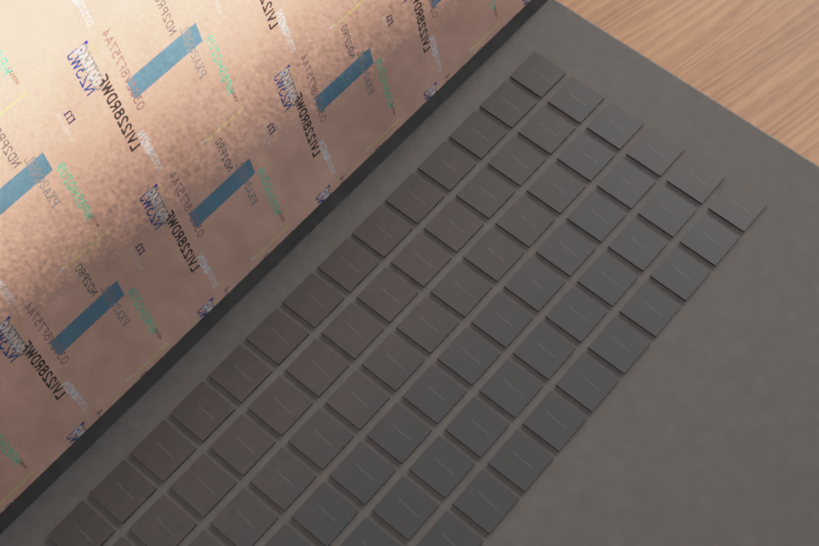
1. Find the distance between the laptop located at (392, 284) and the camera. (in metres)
About 0.488 metres
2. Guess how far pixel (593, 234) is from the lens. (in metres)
About 0.498 metres
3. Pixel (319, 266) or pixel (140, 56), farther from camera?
Pixel (319, 266)
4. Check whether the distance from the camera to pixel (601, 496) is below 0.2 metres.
No
